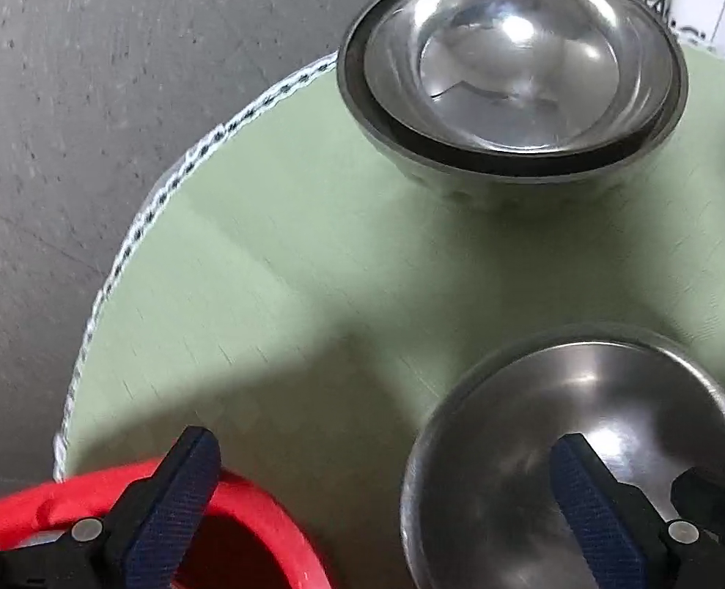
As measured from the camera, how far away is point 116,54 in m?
0.588

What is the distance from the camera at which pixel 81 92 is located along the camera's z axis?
0.579 m

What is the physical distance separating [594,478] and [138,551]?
94 millimetres

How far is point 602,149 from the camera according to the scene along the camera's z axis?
0.135 m

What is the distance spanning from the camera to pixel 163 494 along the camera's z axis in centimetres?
8.2

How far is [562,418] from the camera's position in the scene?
140 millimetres

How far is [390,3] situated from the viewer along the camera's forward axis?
0.177m

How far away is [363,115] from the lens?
0.519 feet

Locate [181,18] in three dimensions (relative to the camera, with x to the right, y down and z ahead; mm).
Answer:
(-322, -481, 640)

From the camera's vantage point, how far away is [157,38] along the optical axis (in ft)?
2.072

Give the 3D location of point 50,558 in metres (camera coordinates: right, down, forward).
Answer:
(-0.057, 0.047, 0.057)

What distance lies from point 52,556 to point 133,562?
17 mm

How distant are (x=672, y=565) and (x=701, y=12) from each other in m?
0.767

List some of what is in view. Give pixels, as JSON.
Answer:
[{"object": "single steel bowl", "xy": [492, 497]}, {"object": "round green mat", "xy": [294, 277]}, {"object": "red rack", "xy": [273, 540]}]

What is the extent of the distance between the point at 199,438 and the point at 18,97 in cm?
69.6
